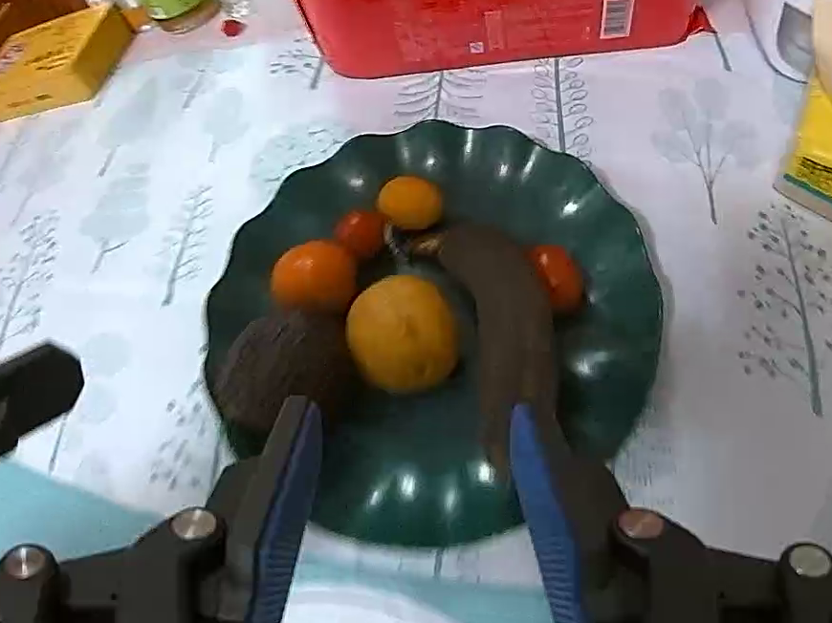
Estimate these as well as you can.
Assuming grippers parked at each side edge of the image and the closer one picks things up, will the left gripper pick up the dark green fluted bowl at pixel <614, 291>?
No.
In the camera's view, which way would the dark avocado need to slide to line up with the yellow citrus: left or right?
Right.
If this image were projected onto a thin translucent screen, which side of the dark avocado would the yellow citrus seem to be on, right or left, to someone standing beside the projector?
Right.
